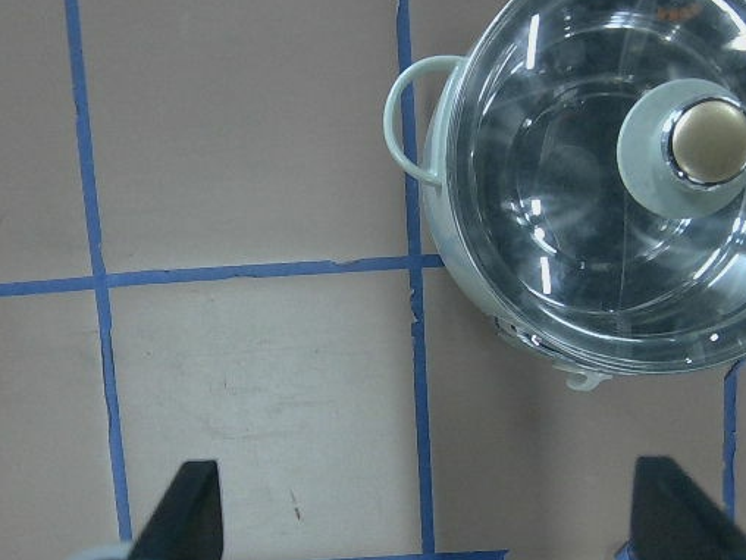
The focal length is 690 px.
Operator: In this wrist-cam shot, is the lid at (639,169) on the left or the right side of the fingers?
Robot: right
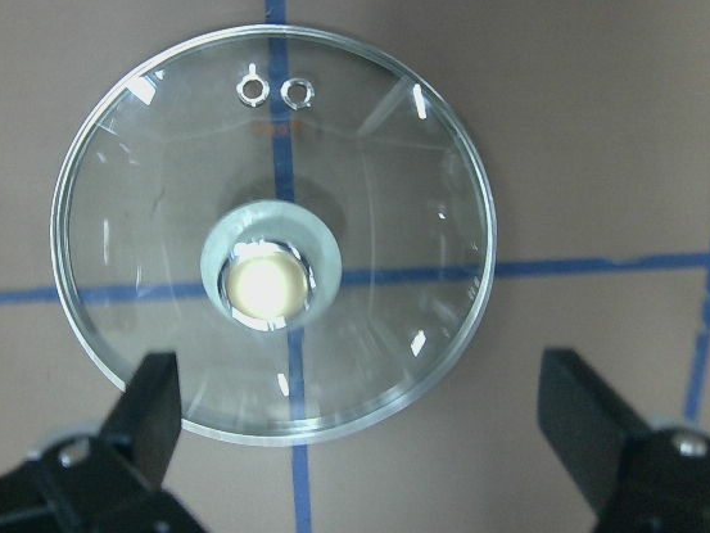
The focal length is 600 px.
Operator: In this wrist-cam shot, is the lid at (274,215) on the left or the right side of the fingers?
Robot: left
